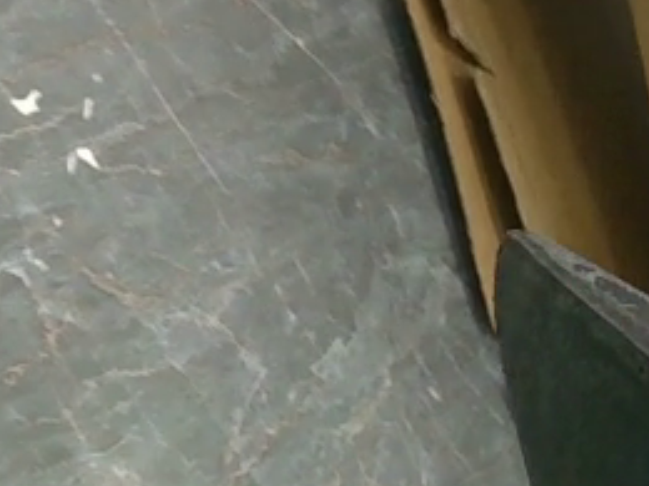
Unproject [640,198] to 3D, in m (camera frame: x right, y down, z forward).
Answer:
(0.151, -0.023, 0.543)

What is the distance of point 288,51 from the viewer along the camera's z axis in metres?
0.418

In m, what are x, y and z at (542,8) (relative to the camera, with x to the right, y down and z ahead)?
(0.109, -0.119, 0.551)

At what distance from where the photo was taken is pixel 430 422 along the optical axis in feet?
1.314

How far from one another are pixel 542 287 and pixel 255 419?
0.220 metres

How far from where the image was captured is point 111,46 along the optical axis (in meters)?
0.352

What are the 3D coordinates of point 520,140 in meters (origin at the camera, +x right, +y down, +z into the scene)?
(0.085, -0.046, 0.486)

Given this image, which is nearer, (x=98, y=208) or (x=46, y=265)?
(x=46, y=265)

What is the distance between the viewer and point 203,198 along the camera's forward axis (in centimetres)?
35.9

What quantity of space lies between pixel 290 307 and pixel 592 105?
0.795 ft

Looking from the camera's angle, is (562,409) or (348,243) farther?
(348,243)

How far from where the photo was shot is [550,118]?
1.693 feet

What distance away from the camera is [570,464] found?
0.414ft

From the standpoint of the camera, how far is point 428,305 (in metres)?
0.423

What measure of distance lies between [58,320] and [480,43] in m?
0.262

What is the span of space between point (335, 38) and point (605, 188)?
161 mm

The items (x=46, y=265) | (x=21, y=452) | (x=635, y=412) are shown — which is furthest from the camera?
(x=46, y=265)

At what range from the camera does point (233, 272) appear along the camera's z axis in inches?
14.07

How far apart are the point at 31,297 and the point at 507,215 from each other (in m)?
0.234

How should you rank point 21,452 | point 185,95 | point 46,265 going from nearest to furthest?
point 21,452 → point 46,265 → point 185,95

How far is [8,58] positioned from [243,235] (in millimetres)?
99

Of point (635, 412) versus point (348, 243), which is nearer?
point (635, 412)

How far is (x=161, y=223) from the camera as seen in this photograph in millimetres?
342
